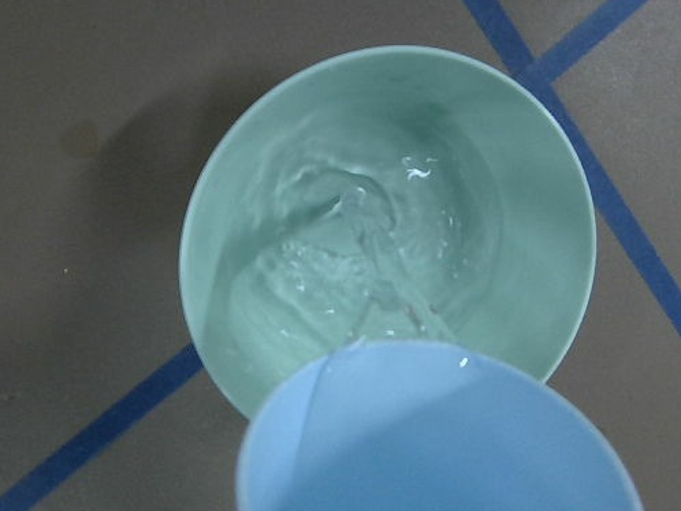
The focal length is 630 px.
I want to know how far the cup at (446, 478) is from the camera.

15.4 centimeters

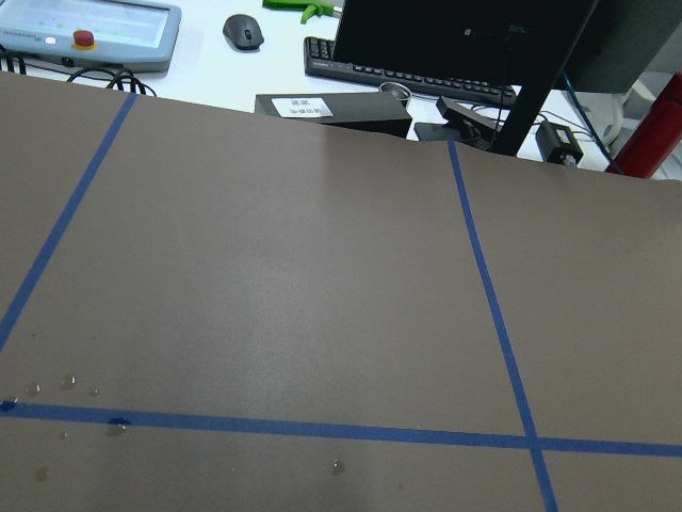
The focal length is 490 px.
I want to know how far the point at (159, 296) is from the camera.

40.0 centimeters

